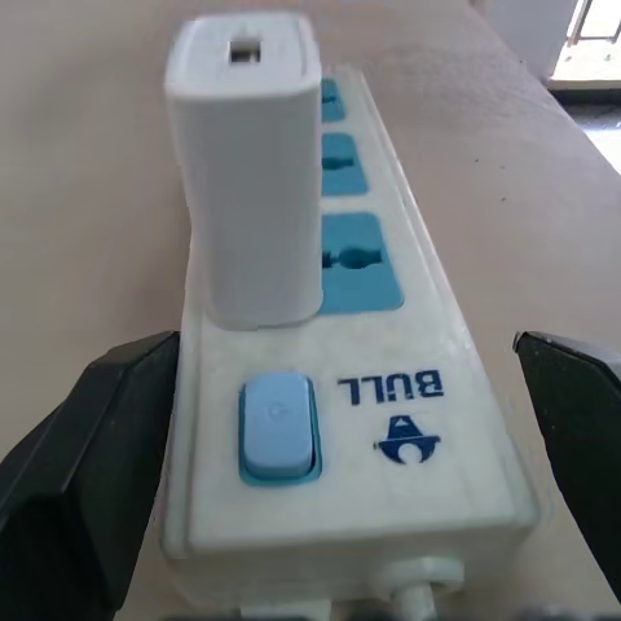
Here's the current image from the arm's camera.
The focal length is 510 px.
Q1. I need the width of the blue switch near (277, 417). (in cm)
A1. ~1.2 cm

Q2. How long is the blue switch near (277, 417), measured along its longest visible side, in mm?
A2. ~19 mm

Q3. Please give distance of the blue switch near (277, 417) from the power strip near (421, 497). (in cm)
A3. ~2.5 cm

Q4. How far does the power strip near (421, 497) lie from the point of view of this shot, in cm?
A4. ~7.7 cm

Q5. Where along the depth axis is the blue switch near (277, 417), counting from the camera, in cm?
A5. ~8.4 cm

